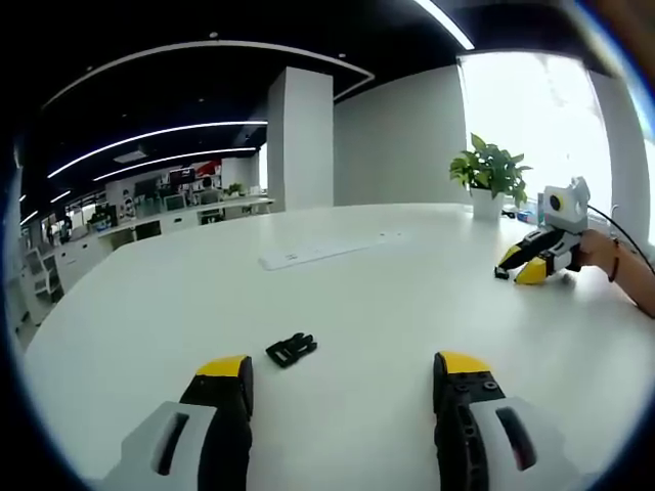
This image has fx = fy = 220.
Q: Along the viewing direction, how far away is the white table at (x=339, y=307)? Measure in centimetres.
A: 18.6 centimeters.
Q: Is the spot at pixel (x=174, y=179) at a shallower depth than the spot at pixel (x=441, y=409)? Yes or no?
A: No.
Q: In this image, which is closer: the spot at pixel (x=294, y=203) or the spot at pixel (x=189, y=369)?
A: The spot at pixel (x=189, y=369).
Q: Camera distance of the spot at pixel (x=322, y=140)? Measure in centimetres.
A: 242.6 centimeters.
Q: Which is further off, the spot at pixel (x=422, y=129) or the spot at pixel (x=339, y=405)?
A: The spot at pixel (x=422, y=129).
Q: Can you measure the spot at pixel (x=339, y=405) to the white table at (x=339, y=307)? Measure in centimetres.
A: 9.9 centimeters.
